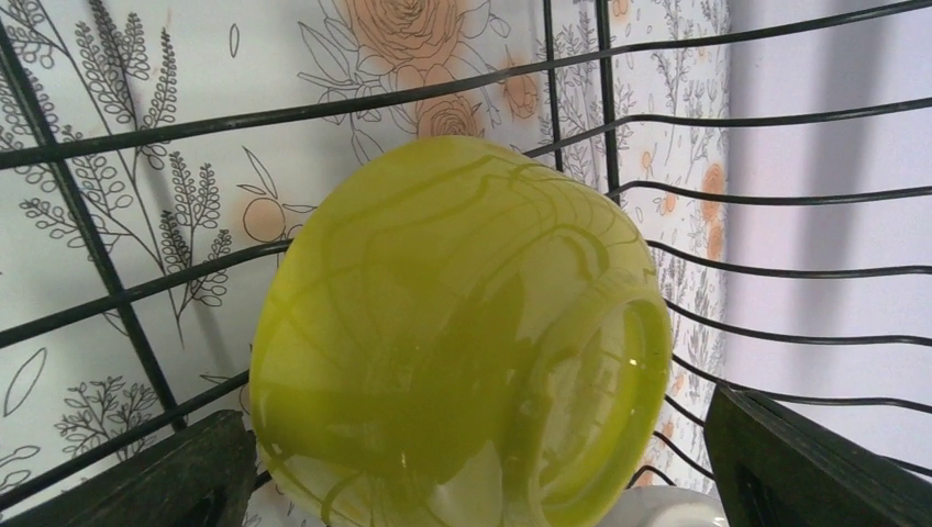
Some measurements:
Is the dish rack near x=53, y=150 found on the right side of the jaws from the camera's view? No.
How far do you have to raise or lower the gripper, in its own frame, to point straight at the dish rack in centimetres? Up 5.3 centimeters.
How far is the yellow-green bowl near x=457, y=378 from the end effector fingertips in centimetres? 2.3 centimeters.
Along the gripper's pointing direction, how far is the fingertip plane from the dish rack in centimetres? 1.8 centimeters.
